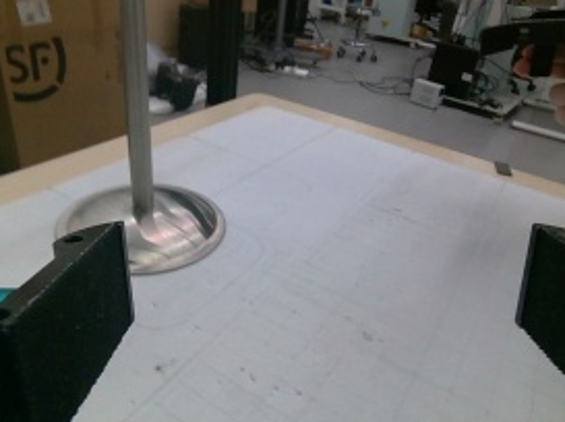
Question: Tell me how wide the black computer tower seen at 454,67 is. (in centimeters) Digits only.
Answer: 31.2

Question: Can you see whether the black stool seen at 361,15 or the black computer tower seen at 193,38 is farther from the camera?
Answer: black stool

